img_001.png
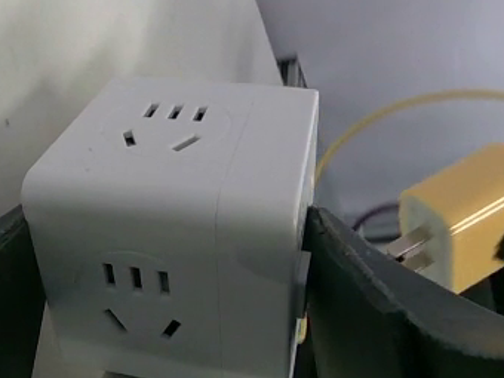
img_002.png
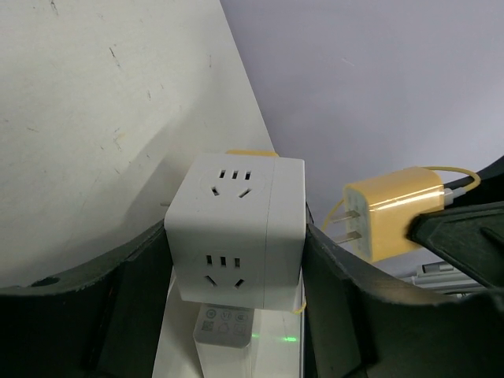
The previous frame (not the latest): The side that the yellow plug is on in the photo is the right.
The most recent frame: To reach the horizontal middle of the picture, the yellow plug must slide left.
